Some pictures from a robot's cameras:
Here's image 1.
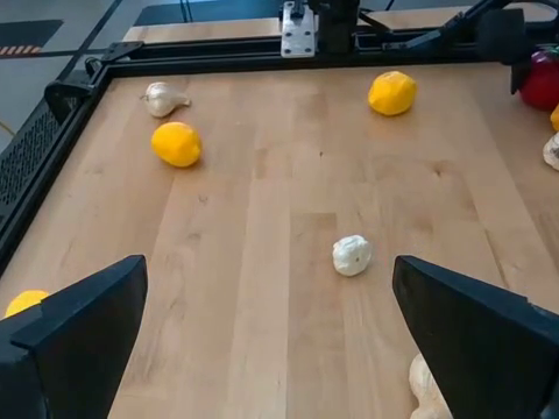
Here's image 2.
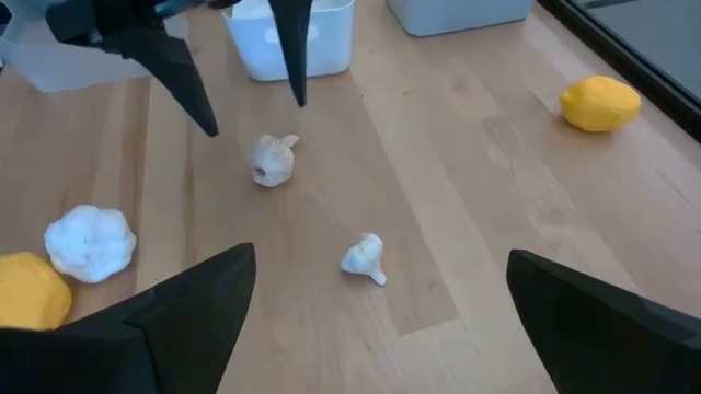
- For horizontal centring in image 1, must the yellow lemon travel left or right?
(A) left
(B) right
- (B)
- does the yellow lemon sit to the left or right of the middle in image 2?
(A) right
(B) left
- (A)
